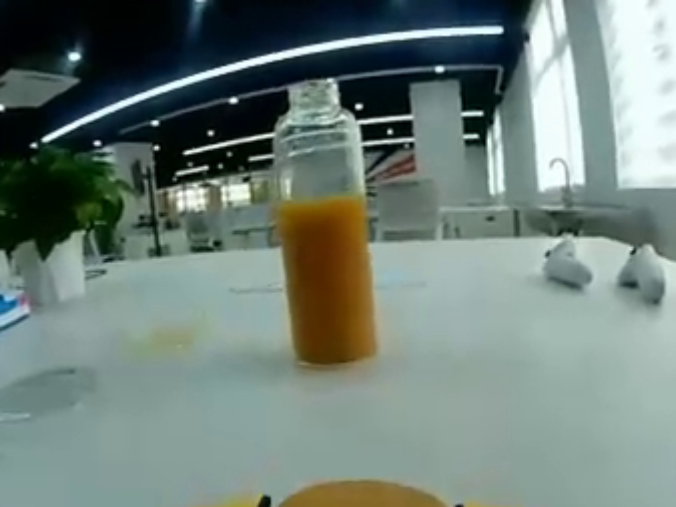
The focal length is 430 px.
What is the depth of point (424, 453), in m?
0.20
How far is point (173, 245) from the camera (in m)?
4.40
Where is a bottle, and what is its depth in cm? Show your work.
Location: (321, 209)
Opposite edges: (278, 226), (366, 219)
Apparent size = sqrt((366 - 278)**2 + (226 - 219)**2) = 88 px
Physical size ~ 6.3 cm
Distance from the camera = focal length * physical size / apparent size = 430 * 6.3 / 88 = 30.8 cm
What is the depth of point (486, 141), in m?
5.16
